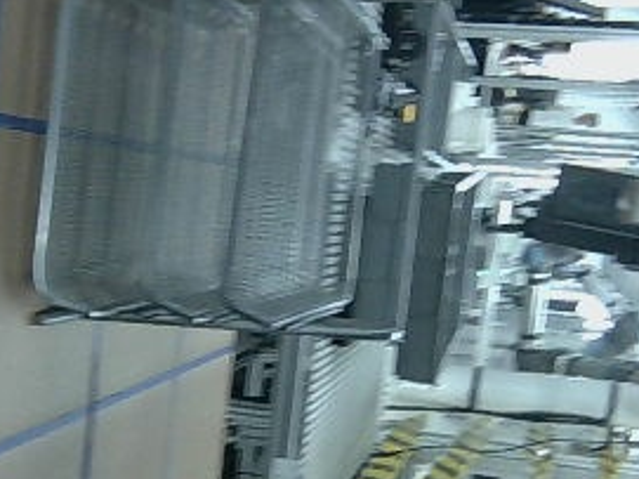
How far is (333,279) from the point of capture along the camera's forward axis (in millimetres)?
1087

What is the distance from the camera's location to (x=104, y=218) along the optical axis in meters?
0.888

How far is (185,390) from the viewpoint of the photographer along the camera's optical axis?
122.9cm

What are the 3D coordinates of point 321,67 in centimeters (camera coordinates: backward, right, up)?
(-101.9, 0.2, 15.8)

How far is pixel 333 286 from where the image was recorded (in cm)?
108.4

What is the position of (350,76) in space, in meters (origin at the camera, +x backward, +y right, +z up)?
(-1.069, 0.029, 0.156)

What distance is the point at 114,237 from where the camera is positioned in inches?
35.18

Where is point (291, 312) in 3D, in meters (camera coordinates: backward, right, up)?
(-0.891, -0.023, -0.060)

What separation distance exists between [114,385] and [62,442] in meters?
0.114

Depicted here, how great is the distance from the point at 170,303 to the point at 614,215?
0.470 metres

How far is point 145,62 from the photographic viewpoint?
35.99 inches

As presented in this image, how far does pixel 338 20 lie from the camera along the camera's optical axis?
3.156 feet

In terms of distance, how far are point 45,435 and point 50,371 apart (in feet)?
0.174

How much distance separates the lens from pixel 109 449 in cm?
101.2

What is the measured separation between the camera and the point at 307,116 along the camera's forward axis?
99.9 centimetres
